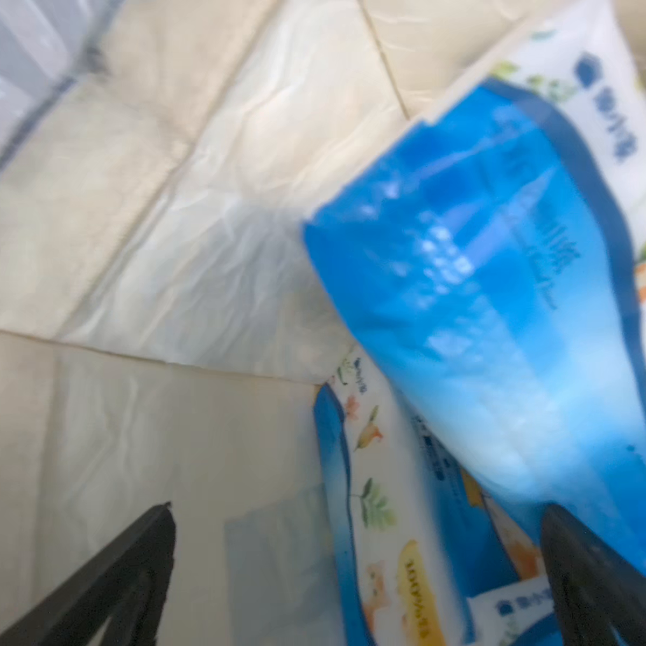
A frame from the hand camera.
If the gripper were to line up with the tissues at pixel (488,313), would it shift left or right?
right
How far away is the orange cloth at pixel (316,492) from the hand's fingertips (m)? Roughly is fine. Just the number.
Not in the image
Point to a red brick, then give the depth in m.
Can't see any red brick
